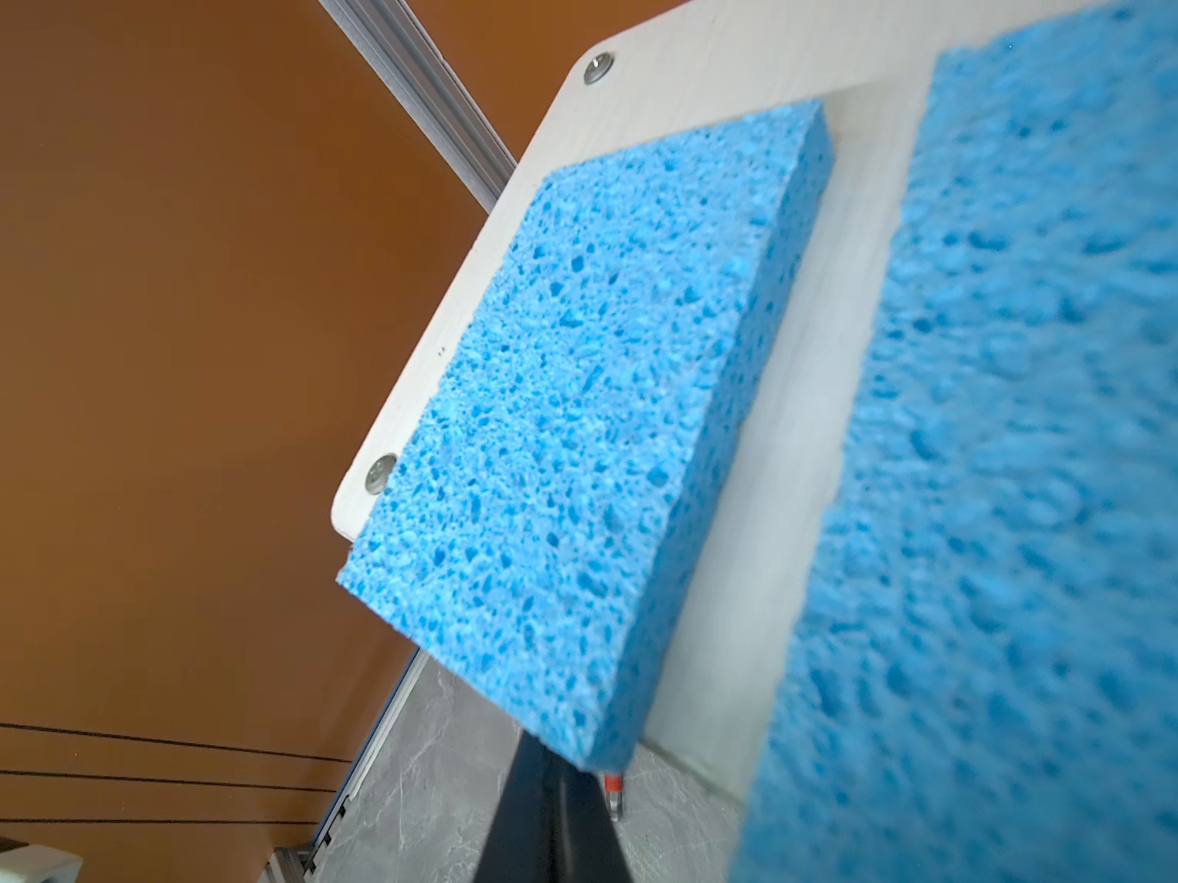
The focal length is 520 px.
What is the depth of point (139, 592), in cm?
45.0
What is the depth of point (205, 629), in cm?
49.2
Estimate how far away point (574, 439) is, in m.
0.097
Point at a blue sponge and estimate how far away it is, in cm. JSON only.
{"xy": [529, 545], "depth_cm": 9.2}
